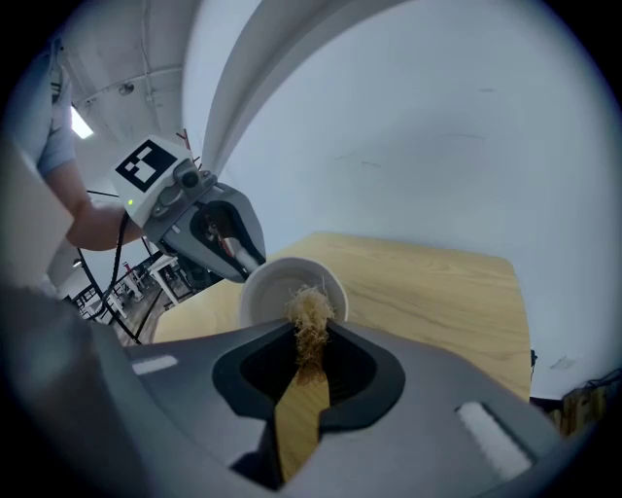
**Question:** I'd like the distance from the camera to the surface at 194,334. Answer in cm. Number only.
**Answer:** 24.0

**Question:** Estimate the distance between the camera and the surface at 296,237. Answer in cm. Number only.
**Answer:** 76.4

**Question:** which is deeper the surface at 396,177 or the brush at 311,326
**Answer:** surface at 396,177

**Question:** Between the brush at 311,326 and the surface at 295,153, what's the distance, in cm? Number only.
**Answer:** 56.2

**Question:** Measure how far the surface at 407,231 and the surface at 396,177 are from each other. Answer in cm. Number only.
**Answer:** 14.1

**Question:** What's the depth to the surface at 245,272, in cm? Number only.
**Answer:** 14.5

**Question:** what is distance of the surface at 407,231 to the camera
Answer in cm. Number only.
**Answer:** 34.7

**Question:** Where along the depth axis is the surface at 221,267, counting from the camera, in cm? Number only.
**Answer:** 13.5

